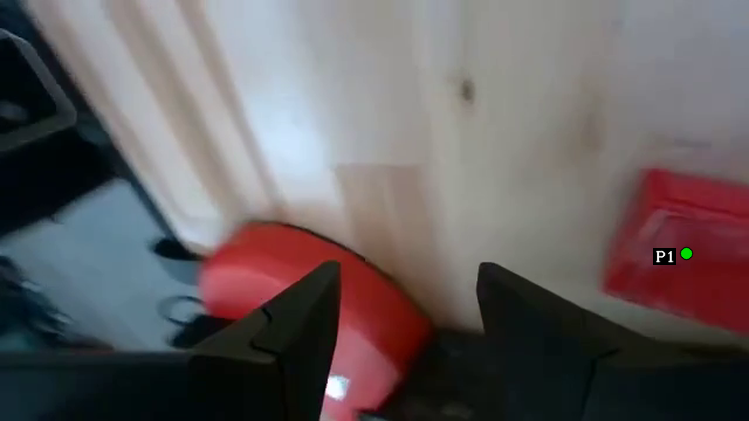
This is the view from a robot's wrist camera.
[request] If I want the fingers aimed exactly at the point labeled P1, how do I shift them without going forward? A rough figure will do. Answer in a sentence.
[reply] The end effector points straight at the point labeled P1 after shifting 7 centimeters to the right and 1 centimeter up.
